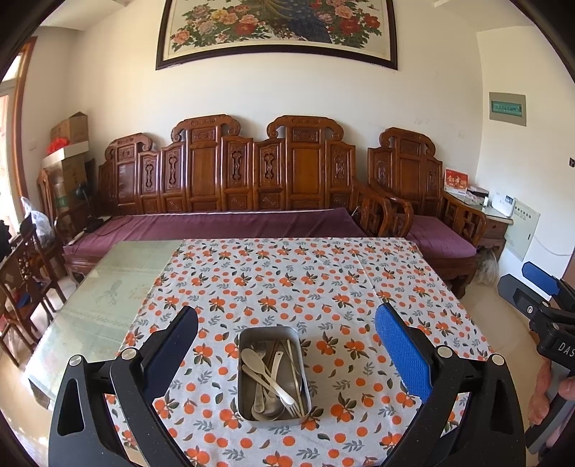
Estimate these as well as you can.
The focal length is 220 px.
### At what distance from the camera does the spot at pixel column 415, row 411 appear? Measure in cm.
29.3 centimeters

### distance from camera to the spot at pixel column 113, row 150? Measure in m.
1.300 meters

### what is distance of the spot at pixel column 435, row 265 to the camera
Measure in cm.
106.3 centimeters

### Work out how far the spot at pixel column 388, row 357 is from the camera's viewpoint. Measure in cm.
42.5 centimeters

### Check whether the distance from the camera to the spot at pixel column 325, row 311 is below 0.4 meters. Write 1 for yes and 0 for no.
0

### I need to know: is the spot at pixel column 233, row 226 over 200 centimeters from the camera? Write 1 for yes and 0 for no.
0

